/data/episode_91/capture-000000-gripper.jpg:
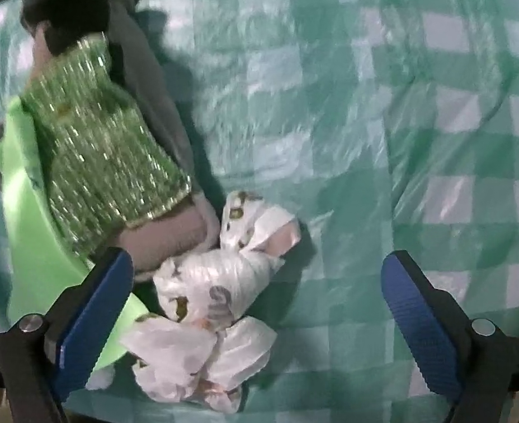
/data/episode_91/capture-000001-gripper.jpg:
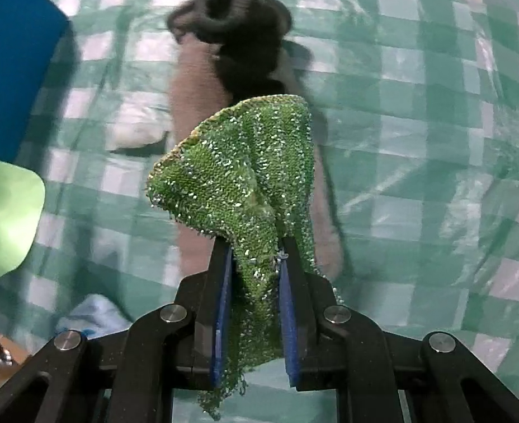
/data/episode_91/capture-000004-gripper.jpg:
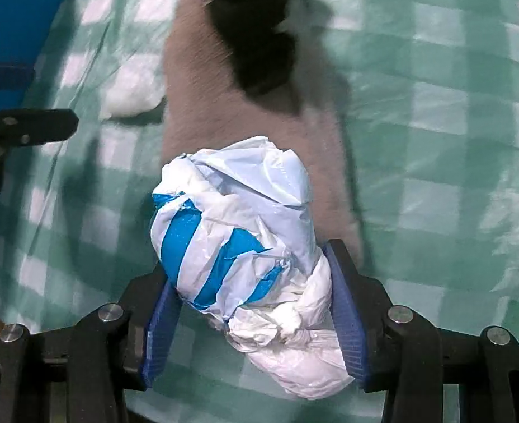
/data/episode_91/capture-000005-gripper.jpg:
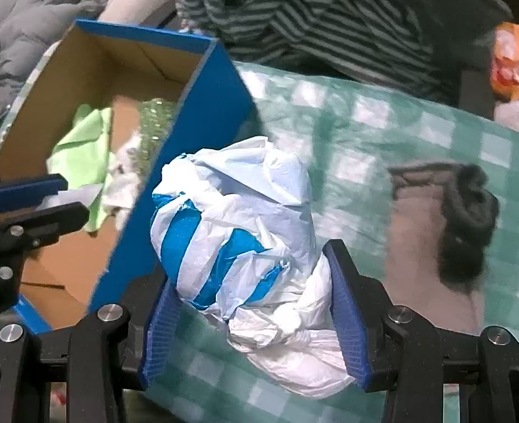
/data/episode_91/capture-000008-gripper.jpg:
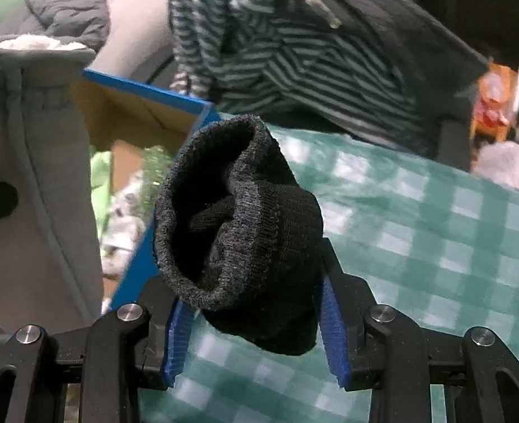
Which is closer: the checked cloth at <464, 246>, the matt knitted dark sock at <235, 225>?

the matt knitted dark sock

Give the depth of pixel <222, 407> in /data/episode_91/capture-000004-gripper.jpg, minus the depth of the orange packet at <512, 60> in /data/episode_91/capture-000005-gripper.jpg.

-0.413 m

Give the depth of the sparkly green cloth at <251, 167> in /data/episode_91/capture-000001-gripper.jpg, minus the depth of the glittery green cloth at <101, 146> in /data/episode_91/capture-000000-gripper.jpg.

-0.048 m

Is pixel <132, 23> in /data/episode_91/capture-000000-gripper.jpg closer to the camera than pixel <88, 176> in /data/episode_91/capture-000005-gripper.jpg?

yes

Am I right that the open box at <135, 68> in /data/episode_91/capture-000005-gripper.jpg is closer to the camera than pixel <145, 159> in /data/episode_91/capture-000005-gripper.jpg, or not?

no

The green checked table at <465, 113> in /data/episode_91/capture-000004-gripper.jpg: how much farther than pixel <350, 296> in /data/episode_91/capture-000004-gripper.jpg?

0.086 m

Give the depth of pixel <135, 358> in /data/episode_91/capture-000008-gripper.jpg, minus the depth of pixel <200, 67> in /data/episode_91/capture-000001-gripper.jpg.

-0.135 m

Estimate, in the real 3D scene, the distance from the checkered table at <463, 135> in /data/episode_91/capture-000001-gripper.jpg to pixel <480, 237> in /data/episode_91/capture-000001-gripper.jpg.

0.076 m

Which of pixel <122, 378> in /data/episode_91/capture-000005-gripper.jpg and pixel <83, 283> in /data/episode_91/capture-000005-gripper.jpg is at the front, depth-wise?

pixel <122, 378> in /data/episode_91/capture-000005-gripper.jpg

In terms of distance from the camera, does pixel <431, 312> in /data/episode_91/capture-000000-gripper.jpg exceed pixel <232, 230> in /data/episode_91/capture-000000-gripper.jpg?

no

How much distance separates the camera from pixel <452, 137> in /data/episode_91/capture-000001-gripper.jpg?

0.224 m

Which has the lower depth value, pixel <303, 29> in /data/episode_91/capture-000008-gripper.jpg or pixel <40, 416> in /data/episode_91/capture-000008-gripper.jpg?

pixel <40, 416> in /data/episode_91/capture-000008-gripper.jpg

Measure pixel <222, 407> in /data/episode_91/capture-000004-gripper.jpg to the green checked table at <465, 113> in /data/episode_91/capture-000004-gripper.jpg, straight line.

0.242 m

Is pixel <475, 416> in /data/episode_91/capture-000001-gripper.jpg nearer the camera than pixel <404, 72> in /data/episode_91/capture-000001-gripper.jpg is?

yes

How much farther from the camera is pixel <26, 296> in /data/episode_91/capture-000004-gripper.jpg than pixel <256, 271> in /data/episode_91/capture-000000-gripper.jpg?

0.079 m

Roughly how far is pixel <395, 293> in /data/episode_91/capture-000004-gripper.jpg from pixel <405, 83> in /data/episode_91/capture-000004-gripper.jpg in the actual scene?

0.124 m

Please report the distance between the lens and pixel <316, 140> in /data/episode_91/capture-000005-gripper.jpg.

0.340 m

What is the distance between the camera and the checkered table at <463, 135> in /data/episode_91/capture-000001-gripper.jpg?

0.223 m

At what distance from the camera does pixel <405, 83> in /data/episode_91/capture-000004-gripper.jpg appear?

0.186 m

